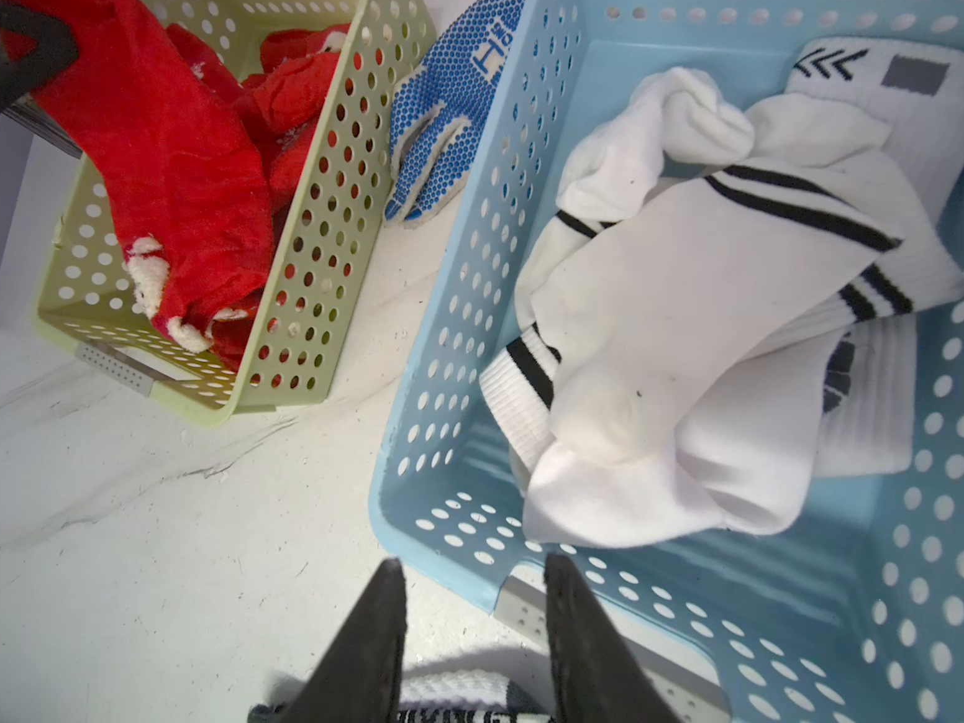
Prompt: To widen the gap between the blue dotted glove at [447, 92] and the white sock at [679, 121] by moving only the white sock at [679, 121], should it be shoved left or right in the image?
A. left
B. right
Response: B.

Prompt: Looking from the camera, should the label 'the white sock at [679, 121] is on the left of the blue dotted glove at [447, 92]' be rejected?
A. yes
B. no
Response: A.

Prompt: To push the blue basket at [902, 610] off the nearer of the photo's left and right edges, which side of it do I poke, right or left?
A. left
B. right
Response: A.

